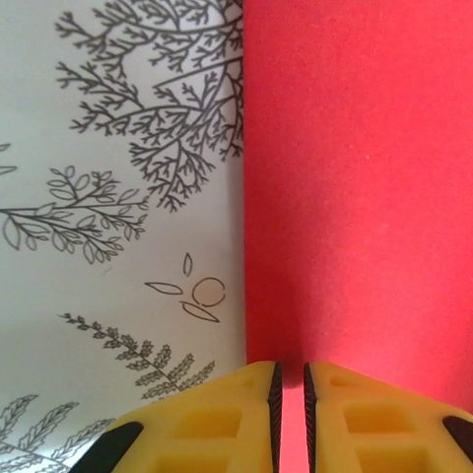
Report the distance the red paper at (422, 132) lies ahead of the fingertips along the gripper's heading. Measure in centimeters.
Around 2.0 centimeters.
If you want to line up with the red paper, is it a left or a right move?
Right.
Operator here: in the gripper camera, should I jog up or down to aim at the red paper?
Up.
